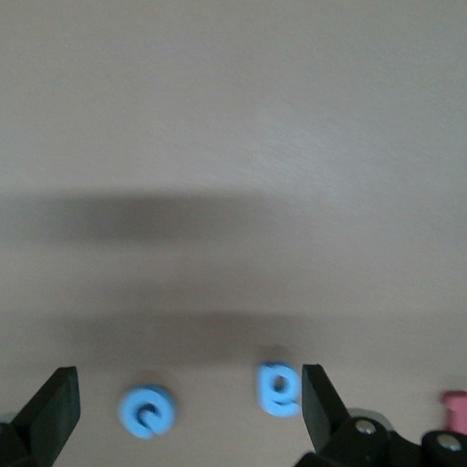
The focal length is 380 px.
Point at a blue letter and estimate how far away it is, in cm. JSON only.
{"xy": [278, 379], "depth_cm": 23.7}
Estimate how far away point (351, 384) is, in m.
0.237
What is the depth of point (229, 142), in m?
0.223
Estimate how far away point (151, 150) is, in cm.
22.5
